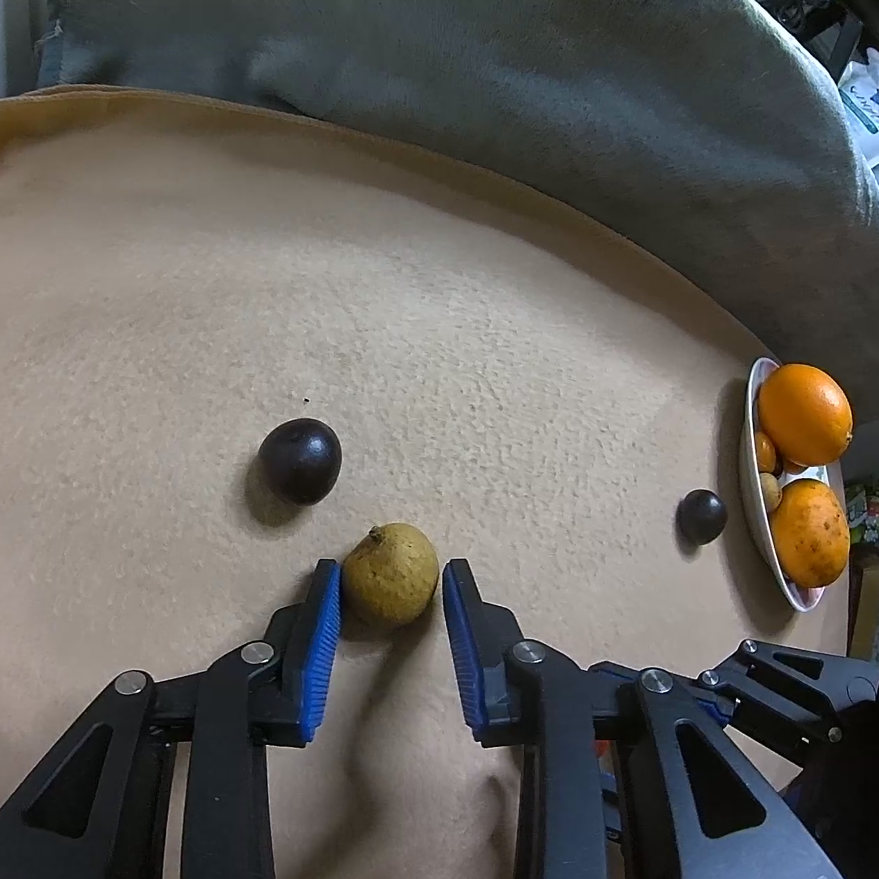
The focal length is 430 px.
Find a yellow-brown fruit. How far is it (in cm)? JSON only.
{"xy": [390, 574], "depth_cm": 11.0}
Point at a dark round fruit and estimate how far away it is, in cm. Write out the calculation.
Location: (299, 459)
Opposite edges: (300, 418), (300, 505)
Apparent size = 505 - 418 = 87 px
Actual size ≈ 2.4 cm
Depth = focal length * actual size / apparent size = 430 * 2.4 / 87 = 11.9 cm
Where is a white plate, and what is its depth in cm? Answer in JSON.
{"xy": [752, 481], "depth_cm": 17.6}
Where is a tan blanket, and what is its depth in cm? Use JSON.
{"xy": [192, 312], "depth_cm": 12.9}
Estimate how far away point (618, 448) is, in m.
0.173
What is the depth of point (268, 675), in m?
0.075
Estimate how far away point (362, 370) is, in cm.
14.3
